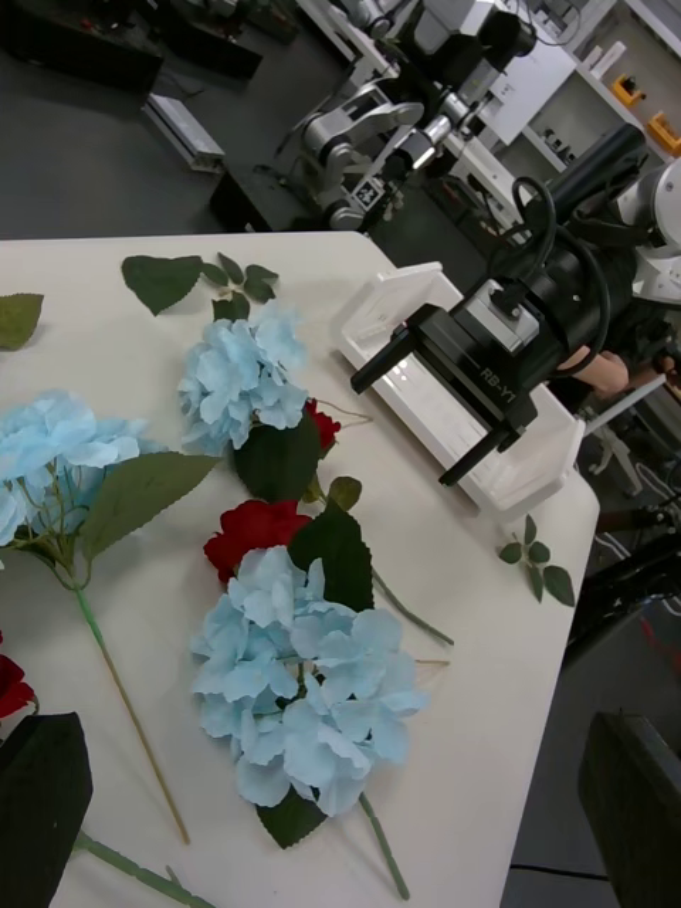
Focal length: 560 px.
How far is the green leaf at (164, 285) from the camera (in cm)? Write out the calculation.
Real size ≈ 7.2 cm
Opposite edges: (126, 285), (195, 285)
Size in pixels = 195 - 126 = 69 px
Distance = focal length · real size / size in pixels = 560 · 7.2 / 69 = 58.4 cm
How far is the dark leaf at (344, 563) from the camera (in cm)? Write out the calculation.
Real size ≈ 6.6 cm
Opposite edges: (309, 523), (372, 595)
Size in pixels = √((372 - 309)² + (595 - 523)²) = 96 px
Distance = focal length · real size / size in pixels = 560 · 6.6 / 96 = 38.5 cm
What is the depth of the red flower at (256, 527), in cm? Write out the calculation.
Real size ≈ 8.1 cm
Opposite edges: (208, 558), (295, 503)
Size in pixels = √((295 - 208)² + (558 - 503)²) = 103 px
Distance = focal length · real size / size in pixels = 560 · 8.1 / 103 = 44.0 cm
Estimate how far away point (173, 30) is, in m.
3.089
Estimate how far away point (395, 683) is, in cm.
35.3
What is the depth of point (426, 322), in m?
0.379
